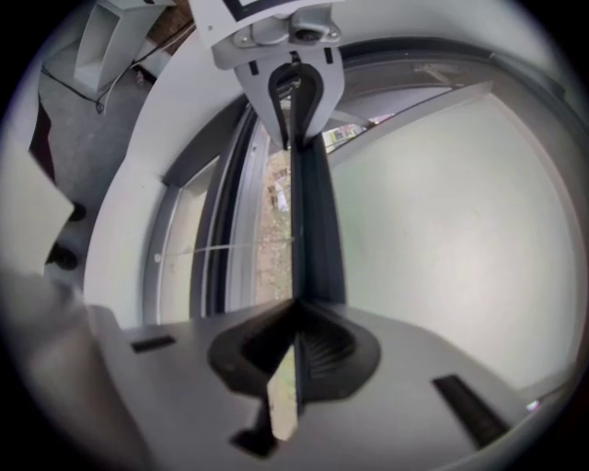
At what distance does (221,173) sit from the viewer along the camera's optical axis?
224 mm

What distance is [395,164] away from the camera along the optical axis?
335mm

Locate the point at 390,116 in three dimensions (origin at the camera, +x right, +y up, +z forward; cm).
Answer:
(28.7, 35.4, 30.4)

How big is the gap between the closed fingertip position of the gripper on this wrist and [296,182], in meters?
0.115

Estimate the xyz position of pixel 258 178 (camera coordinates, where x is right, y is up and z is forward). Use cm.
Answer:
(-9.5, 12.8, 31.9)

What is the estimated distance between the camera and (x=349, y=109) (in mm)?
327

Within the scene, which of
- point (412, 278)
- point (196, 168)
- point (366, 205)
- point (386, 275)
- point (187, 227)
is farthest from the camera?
point (187, 227)

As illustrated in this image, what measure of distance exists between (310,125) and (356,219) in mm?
317

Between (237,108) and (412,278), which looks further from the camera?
(237,108)

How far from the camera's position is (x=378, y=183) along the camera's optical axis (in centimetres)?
36.6

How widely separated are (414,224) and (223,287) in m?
0.409

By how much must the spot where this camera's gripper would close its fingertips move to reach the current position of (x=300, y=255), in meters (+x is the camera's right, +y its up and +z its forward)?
(0.010, 0.031, 0.021)

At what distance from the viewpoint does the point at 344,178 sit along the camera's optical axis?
46.0cm

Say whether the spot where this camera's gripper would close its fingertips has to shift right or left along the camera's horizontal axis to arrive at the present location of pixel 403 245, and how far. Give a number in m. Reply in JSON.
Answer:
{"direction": "right", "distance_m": 0.265}

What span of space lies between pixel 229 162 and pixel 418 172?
0.453m

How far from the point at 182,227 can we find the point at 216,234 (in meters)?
0.707

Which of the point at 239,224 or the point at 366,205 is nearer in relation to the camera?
the point at 239,224

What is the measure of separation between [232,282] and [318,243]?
0.133 meters

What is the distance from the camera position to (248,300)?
23.9cm

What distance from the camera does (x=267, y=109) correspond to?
0.359ft

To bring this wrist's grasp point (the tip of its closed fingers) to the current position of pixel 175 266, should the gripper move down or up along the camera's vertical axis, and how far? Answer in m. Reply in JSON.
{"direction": "down", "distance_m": 0.138}

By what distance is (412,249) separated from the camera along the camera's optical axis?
270 millimetres

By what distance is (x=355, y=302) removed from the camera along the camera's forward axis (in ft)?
1.117

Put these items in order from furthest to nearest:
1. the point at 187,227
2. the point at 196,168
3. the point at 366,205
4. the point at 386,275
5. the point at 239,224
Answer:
the point at 187,227
the point at 196,168
the point at 366,205
the point at 386,275
the point at 239,224

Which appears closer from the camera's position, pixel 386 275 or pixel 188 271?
pixel 386 275

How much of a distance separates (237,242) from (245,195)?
8.6cm

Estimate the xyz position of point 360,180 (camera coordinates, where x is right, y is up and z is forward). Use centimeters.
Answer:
(20.4, 16.4, 41.3)
